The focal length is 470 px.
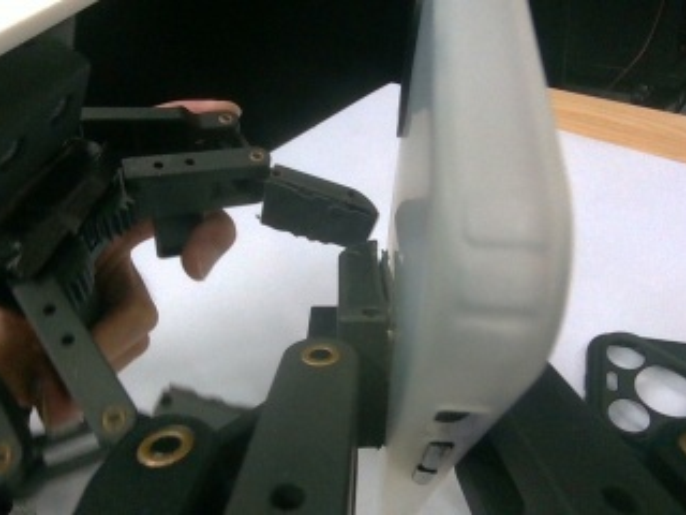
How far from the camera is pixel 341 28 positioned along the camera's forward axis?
1.168m

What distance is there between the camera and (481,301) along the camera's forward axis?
4.5cm

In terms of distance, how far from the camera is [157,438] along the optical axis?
0.056 metres

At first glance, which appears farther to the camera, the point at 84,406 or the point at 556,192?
the point at 84,406

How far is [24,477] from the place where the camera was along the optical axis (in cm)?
9.8

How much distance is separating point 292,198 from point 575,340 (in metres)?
0.201

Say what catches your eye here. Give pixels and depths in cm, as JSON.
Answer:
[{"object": "case", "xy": [474, 215], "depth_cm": 4.4}]

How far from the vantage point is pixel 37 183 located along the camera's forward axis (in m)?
0.131

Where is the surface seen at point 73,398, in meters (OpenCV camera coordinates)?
(-0.061, 0.032, 0.105)

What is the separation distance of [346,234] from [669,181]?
302mm

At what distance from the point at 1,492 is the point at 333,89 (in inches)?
48.07

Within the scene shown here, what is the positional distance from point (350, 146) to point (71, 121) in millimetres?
392

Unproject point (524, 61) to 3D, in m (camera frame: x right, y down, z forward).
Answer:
(0.021, -0.023, 0.054)

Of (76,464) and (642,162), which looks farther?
(642,162)

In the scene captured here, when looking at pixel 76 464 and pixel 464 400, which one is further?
pixel 76 464

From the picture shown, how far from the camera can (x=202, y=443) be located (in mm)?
56

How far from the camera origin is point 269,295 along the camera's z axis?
0.370 m

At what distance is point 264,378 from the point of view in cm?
31.0
